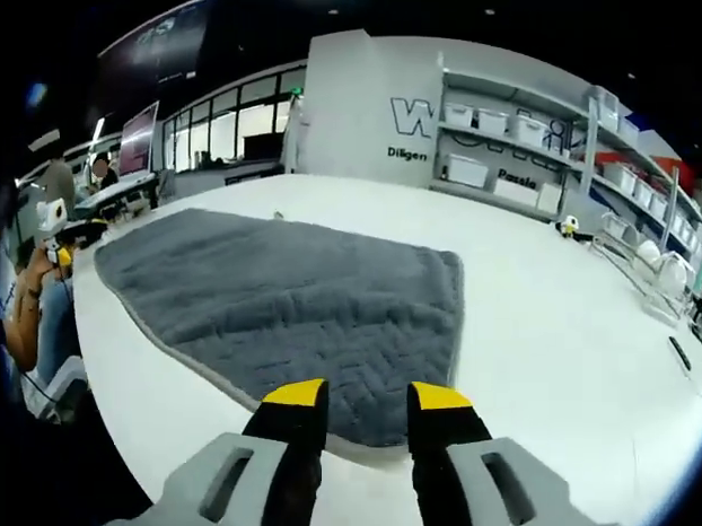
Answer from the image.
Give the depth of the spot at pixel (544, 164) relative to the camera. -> 1.8 metres
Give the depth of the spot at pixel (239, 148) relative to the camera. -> 4.0 metres
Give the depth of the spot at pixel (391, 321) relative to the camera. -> 0.2 metres
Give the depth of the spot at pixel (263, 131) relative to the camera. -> 3.6 metres
